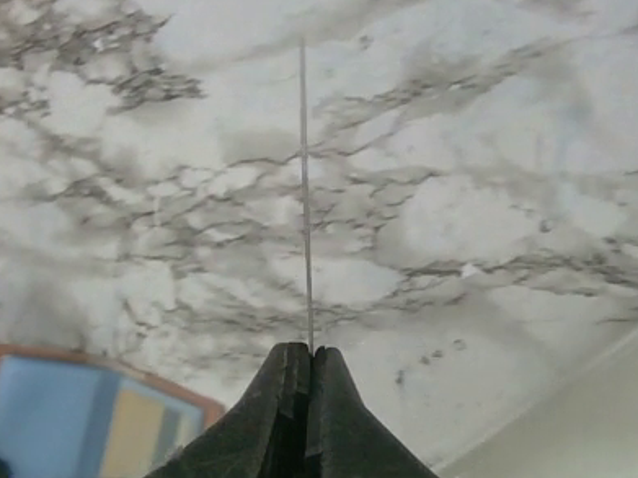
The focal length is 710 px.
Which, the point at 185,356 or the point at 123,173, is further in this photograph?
the point at 123,173

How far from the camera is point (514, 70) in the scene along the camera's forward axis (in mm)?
345

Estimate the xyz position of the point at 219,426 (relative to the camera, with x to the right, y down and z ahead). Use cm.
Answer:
(-1.4, 2.6, 9.7)

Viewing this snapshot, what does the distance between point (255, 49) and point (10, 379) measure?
236 mm

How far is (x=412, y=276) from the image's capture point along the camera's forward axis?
0.36 metres

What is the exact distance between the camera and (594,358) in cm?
31.6

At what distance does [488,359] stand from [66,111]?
0.31m

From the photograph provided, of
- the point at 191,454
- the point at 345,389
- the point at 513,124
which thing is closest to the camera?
the point at 191,454

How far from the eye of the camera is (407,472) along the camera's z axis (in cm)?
7.9

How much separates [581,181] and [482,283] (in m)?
0.07

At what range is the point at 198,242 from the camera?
0.42m

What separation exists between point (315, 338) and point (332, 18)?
174 mm

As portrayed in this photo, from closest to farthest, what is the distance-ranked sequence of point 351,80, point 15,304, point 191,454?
point 191,454
point 351,80
point 15,304

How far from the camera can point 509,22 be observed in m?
0.35

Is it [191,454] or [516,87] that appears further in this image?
[516,87]

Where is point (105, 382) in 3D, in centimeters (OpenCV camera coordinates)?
(-12.9, 8.7, 42.6)

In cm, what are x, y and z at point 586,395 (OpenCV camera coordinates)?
(12.3, 7.2, 31.7)

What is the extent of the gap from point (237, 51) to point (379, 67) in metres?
0.09

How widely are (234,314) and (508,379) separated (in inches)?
6.18

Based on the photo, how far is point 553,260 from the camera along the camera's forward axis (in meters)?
0.33

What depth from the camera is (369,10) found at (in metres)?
0.38

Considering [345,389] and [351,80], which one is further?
[351,80]

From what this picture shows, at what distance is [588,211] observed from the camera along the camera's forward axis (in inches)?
12.81
